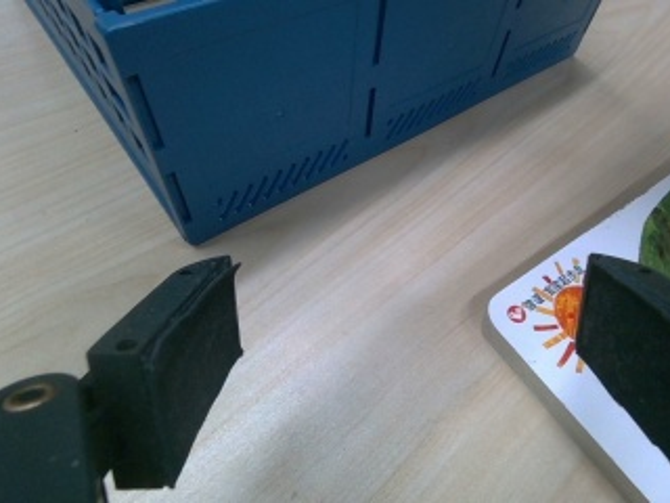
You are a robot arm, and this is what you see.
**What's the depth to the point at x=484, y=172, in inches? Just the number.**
8.3

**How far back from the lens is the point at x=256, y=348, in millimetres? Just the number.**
160

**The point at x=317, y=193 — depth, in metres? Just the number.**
0.200

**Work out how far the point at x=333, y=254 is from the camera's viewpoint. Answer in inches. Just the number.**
7.2

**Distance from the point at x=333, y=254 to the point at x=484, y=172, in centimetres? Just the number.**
8.6

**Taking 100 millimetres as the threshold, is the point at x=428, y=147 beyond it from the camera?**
yes

